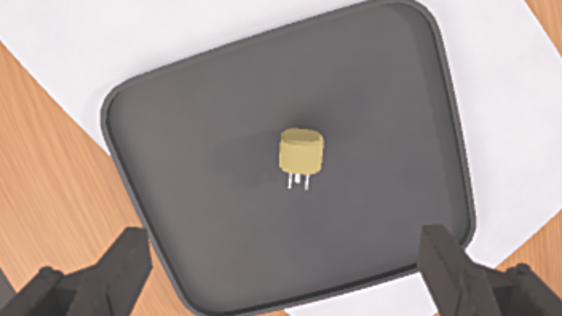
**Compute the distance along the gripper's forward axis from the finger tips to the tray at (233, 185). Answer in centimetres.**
21.1 cm

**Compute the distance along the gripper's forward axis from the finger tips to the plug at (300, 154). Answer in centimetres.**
17.5 cm

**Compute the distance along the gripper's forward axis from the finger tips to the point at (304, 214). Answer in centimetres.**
21.1 cm

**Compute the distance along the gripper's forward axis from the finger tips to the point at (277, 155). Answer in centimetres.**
21.0 cm

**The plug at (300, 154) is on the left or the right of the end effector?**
right

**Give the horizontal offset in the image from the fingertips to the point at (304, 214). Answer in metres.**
0.017 m to the right

